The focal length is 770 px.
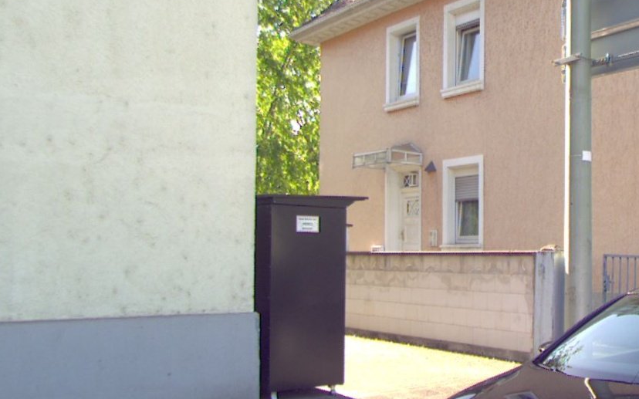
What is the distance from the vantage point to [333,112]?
2097 centimetres

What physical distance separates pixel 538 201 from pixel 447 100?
141 inches

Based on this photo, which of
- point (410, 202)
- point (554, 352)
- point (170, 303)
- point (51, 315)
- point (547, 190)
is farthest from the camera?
point (410, 202)

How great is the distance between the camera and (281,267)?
7.58 m

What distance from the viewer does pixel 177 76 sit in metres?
7.15

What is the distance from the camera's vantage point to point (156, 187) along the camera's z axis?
7018 mm

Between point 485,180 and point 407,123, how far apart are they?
3.08 meters

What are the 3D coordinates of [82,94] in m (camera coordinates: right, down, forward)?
(-1.88, -0.81, 6.75)

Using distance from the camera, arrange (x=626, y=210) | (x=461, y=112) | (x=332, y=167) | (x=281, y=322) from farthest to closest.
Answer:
(x=332, y=167) > (x=461, y=112) > (x=626, y=210) > (x=281, y=322)

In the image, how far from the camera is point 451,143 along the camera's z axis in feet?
54.7

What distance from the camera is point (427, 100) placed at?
686 inches

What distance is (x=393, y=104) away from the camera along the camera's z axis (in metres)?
18.5

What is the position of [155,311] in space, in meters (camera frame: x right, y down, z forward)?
(-1.39, 0.94, 6.92)

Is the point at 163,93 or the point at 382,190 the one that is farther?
the point at 382,190

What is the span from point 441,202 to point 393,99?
292 centimetres

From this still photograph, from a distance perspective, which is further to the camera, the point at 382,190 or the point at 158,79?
the point at 382,190

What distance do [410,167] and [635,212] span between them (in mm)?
6719

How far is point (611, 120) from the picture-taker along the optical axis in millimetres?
12938

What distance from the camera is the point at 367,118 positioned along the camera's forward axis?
64.0 ft

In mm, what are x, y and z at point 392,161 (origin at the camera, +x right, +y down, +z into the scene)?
(1800, -873, 18555)

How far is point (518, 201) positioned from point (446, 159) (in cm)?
247

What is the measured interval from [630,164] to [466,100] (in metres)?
4.57

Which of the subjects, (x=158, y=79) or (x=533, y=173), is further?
(x=533, y=173)
